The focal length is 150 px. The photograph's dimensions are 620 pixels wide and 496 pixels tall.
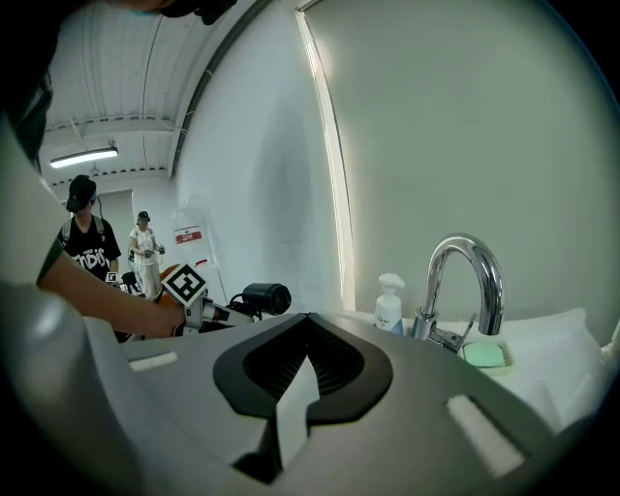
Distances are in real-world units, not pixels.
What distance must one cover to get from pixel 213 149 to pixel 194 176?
0.53 metres

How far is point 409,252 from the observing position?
14.55 inches

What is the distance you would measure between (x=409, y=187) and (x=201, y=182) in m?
1.32

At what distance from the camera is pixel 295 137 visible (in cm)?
38.4

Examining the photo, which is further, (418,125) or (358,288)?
(358,288)

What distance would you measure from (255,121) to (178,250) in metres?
0.96

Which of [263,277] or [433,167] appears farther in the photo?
[263,277]

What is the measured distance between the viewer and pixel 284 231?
475mm

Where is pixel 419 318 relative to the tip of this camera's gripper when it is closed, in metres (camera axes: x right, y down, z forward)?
(0.190, 0.072, 0.091)

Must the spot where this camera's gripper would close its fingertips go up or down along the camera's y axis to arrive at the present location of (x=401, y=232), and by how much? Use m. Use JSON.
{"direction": "up", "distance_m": 0.087}

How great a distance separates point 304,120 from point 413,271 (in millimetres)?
546

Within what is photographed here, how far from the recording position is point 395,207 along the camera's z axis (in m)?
0.38

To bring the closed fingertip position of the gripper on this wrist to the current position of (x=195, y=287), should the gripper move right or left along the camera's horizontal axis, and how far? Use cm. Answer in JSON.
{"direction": "left", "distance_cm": 21.0}

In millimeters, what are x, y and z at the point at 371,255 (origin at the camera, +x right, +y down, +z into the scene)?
(192, 36, 445)

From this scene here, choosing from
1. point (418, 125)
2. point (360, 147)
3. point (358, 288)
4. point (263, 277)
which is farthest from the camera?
point (263, 277)

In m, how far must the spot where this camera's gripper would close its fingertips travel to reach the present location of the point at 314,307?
0.37

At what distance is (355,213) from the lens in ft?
1.50

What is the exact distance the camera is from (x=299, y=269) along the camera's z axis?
45.7 cm

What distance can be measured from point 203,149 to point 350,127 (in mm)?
1150

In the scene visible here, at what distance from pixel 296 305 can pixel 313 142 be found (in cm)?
53.4

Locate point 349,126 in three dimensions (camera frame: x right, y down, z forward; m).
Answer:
(0.128, -0.394, 0.404)

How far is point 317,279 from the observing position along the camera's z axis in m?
0.41

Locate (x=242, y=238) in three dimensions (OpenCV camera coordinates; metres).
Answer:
(-0.322, -0.025, 0.653)

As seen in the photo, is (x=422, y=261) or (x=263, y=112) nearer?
(x=422, y=261)

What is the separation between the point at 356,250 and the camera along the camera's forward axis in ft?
1.56

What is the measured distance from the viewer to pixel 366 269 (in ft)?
1.52

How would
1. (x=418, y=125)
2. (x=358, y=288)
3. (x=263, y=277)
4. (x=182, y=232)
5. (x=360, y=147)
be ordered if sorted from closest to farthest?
(x=418, y=125)
(x=360, y=147)
(x=358, y=288)
(x=263, y=277)
(x=182, y=232)
